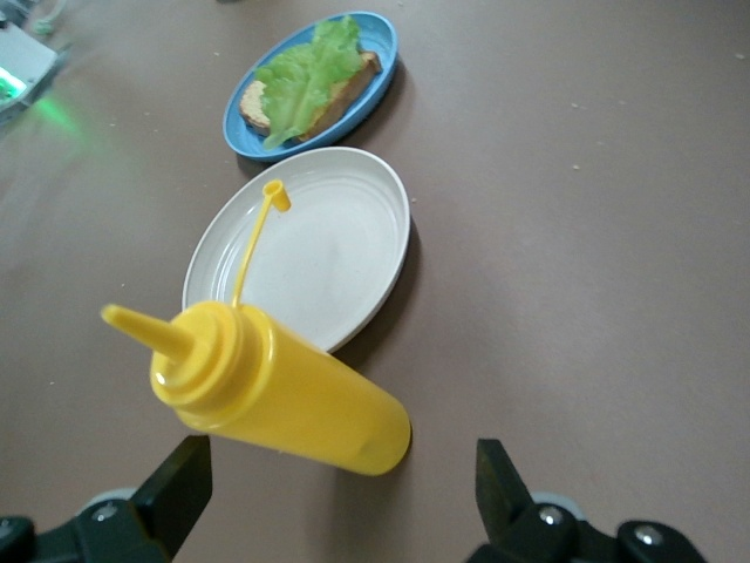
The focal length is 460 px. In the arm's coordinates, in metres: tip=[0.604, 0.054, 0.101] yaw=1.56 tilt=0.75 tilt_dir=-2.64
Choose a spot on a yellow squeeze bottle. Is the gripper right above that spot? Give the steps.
Yellow squeeze bottle: at (236, 374)
Where the gripper would land: (435, 479)
Offset right in the picture ≈ -0.022 m
Offset up in the picture ≈ 0.020 m
Picture right, in the arm's axes = (cos(yaw), sin(yaw)) = (cos(1.56), sin(1.56)) = (0.011, 1.000)
Picture up, in the arm's axes = (-sin(yaw), cos(yaw)) = (-1.000, 0.011)
Move = offset right × picture right + offset up × picture up = -0.022 × (0.011, 1.000) + 0.020 × (-1.000, 0.011) = (-0.020, -0.022) m
New position = tip + move = (0.604, 0.054) + (-0.020, -0.022) = (0.584, 0.032) m
Distance to move = √((-0.020)² + (-0.022)²) = 0.030 m
Lined up (within 0.02 m)? 0.030 ≥ 0.02, so no
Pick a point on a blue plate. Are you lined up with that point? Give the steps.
Blue plate: at (379, 38)
Where the gripper would land: (435, 479)
Offset right in the picture ≈ -0.026 m
Offset up in the picture ≈ 0.416 m
Picture right, in the arm's axes = (cos(yaw), sin(yaw)) = (cos(1.56), sin(1.56)) = (0.011, 1.000)
Picture up, in the arm's axes = (-sin(yaw), cos(yaw)) = (-1.000, 0.011)
Move = offset right × picture right + offset up × picture up = -0.026 × (0.011, 1.000) + 0.416 × (-1.000, 0.011) = (-0.416, -0.021) m
New position = tip + move = (0.604, 0.054) + (-0.416, -0.021) = (0.188, 0.033) m
Distance to move = √((-0.416)² + (-0.021)²) = 0.417 m
Lined up (within 0.02 m)? 0.417 ≥ 0.02, so no
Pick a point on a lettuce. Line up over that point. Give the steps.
Lettuce: at (300, 75)
Where the gripper would land: (435, 479)
Offset right in the picture ≈ -0.097 m
Offset up in the picture ≈ 0.360 m
Picture right, in the arm's axes = (cos(yaw), sin(yaw)) = (cos(1.56), sin(1.56)) = (0.011, 1.000)
Picture up, in the arm's axes = (-sin(yaw), cos(yaw)) = (-1.000, 0.011)
Move = offset right × picture right + offset up × picture up = -0.097 × (0.011, 1.000) + 0.360 × (-1.000, 0.011) = (-0.361, -0.093) m
New position = tip + move = (0.604, 0.054) + (-0.361, -0.093) = (0.243, -0.039) m
Distance to move = √((-0.361)² + (-0.093)²) = 0.373 m
Lined up before the move (within 0.02 m)? 0.373 ≥ 0.02, so no
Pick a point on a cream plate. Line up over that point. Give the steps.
Cream plate: at (326, 263)
Where the gripper would land: (435, 479)
Offset right in the picture ≈ -0.075 m
Offset up in the picture ≈ 0.158 m
Picture right, in the arm's axes = (cos(yaw), sin(yaw)) = (cos(1.56), sin(1.56)) = (0.011, 1.000)
Picture up, in the arm's axes = (-sin(yaw), cos(yaw)) = (-1.000, 0.011)
Move = offset right × picture right + offset up × picture up = -0.075 × (0.011, 1.000) + 0.158 × (-1.000, 0.011) = (-0.159, -0.073) m
New position = tip + move = (0.604, 0.054) + (-0.159, -0.073) = (0.445, -0.019) m
Distance to move = √((-0.159)² + (-0.073)²) = 0.175 m
Lined up before the move (within 0.02 m)? 0.175 ≥ 0.02, so no
